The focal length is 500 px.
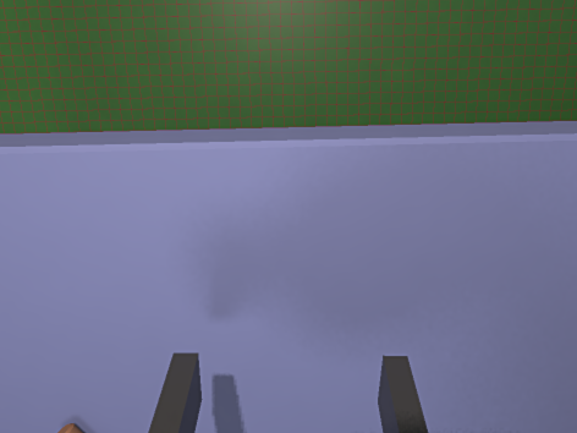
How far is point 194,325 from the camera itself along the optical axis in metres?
0.195

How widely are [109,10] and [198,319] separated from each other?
2.992 feet

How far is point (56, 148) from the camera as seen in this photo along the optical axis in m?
0.173

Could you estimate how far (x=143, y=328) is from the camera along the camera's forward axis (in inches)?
7.69

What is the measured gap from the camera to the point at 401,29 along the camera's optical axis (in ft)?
3.097

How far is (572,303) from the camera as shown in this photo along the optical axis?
190 mm

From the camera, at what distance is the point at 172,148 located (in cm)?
17.2

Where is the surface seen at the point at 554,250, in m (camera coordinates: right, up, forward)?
(0.098, -0.012, 0.183)

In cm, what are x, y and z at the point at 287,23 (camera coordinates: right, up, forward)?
(-0.1, 36.9, 94.3)

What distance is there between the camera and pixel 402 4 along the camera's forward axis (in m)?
0.928

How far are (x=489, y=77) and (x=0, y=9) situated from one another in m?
0.949

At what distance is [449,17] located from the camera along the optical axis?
93.5cm

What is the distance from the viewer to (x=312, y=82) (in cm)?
98.0

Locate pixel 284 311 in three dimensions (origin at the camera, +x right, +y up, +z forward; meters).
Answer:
(-0.001, -0.036, 0.192)
